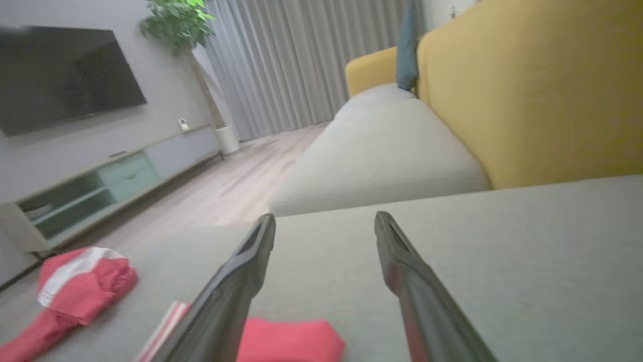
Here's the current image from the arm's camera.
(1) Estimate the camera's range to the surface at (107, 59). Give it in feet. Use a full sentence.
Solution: The camera sees the surface at (107, 59) at a depth of 7.2 feet.
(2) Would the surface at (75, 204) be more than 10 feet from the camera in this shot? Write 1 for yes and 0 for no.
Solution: 0
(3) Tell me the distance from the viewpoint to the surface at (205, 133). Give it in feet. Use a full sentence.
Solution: Measured from the camera, the surface at (205, 133) is 9.7 feet away.
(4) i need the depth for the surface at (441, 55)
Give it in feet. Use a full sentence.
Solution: The distance from the camera to the surface at (441, 55) is 3.1 feet.
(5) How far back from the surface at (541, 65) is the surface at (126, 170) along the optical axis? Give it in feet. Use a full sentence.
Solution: The additional distance from the camera to the surface at (126, 170), beyond the surface at (541, 65), is 5.4 feet.
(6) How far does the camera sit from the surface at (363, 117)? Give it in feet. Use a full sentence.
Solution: The camera sees the surface at (363, 117) at a depth of 4.0 feet.
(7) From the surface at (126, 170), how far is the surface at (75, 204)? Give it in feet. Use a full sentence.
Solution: The surface at (75, 204) lies at a distance from the surface at (126, 170) of about 1.4 feet.
